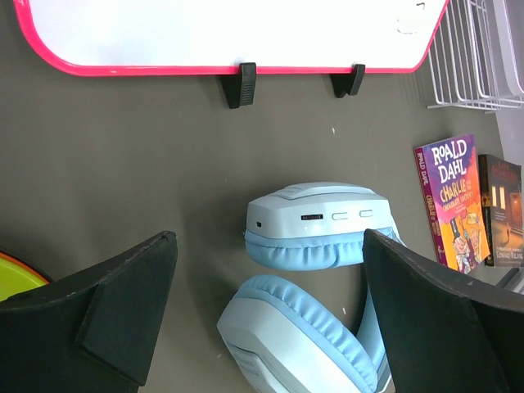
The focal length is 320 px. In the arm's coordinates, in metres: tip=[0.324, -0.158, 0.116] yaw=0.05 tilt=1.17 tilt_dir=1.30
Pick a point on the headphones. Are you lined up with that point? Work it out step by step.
Headphones: pixel (290, 347)
Going straight down, the gripper lands at: (185, 245)
Offset right in the image: about 0.030 m
Offset up in the image: about -0.057 m
Image right, in the arm's axes = (cos(yaw), sin(yaw)) = (cos(0.05), sin(0.05)) = (0.999, 0.050)
Image up, in the arm's axes = (-sin(yaw), cos(yaw)) = (-0.050, 0.999)
Move = offset right * image right + offset up * image up = 0.030 * (0.999, 0.050) + (-0.057) * (-0.050, 0.999) = (0.033, -0.055) m
New position = tip + move = (0.324, -0.158) + (0.033, -0.055) = (0.357, -0.213) m
Distance to move = sqrt(0.033^2 + (-0.055)^2) = 0.064 m
Lined up (within 0.02 m)? 0.064 >= 0.02, so no
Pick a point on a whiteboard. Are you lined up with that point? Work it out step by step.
Whiteboard: pixel (84, 37)
Going straight down, the gripper lands at: (185, 245)
Offset right in the image: about -0.080 m
Offset up in the image: about 0.103 m
Image right, in the arm's axes = (cos(yaw), sin(yaw)) = (cos(0.05), sin(0.05)) = (0.999, 0.050)
Image up, in the arm's axes = (-sin(yaw), cos(yaw)) = (-0.050, 0.999)
Move = offset right * image right + offset up * image up = -0.080 * (0.999, 0.050) + 0.103 * (-0.050, 0.999) = (-0.085, 0.099) m
New position = tip + move = (0.324, -0.158) + (-0.085, 0.099) = (0.239, -0.059) m
Distance to move = sqrt((-0.085)^2 + 0.099^2) = 0.130 m
Lined up (within 0.02 m)? 0.130 >= 0.02, so no
